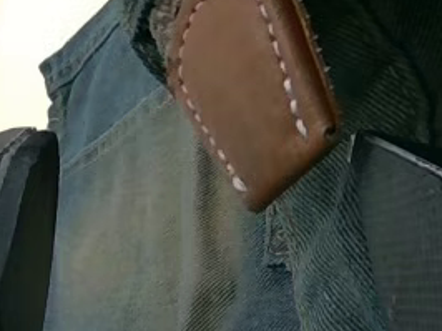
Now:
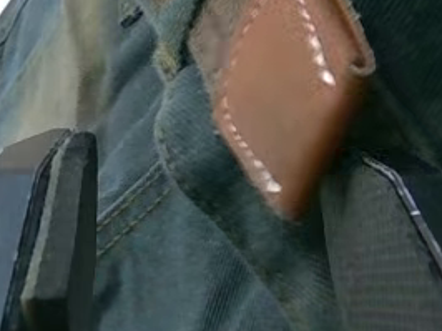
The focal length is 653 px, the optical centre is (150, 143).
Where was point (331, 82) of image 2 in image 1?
moved
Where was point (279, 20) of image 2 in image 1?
moved
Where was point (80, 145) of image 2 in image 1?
on the gripper
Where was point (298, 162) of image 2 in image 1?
moved
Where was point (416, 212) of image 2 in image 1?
on the gripper
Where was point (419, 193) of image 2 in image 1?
on the gripper
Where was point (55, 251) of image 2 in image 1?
on the gripper
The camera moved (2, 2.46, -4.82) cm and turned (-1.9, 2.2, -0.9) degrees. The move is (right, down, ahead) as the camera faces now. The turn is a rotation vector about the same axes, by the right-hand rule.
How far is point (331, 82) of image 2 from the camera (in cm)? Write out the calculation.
Match in image 1: it moved, so can't triangulate
Depth ≈ 8.0 cm
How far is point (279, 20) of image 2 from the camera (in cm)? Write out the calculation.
Match in image 1: it moved, so can't triangulate
Depth ≈ 8.8 cm
